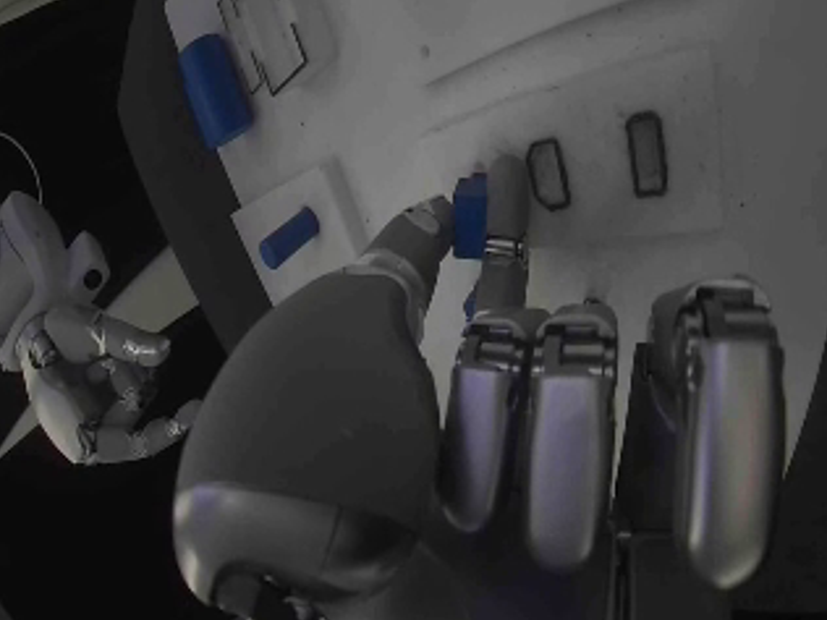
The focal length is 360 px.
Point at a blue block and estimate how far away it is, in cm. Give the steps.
Position in the image: (213, 82)
Edges: (198, 41), (231, 140)
Size in the image = sqrt((231 - 198)^2 + (140 - 41)^2) = 104 px
Actual size ≈ 6.2 cm
Depth = focal length * actual size / size in the image = 360 * 6.2 / 104 = 21.5 cm
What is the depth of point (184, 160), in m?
0.353
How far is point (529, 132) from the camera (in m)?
0.127
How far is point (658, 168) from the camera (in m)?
0.106
